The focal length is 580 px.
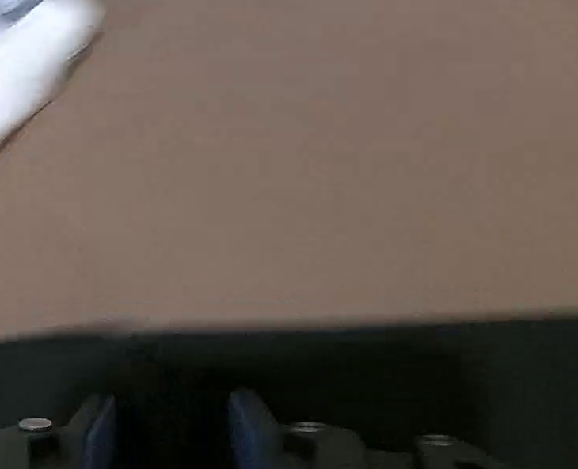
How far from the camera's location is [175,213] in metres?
0.28

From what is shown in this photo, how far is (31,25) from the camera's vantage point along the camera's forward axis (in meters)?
0.45

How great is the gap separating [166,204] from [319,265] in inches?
3.92

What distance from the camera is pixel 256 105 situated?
320 mm

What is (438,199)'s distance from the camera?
0.23 m

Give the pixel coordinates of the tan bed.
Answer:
[420,118]

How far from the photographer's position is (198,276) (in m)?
0.24

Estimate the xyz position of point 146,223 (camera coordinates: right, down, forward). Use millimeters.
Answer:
(-69, -6, 282)

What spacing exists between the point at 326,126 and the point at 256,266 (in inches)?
3.46

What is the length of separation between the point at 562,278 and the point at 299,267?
0.10 meters

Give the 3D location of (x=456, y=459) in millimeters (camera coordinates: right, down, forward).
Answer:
(27, 34, 85)

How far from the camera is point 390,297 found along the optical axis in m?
0.20

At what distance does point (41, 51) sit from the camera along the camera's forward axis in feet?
1.41

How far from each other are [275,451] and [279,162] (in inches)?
7.81

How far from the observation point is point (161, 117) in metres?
0.35
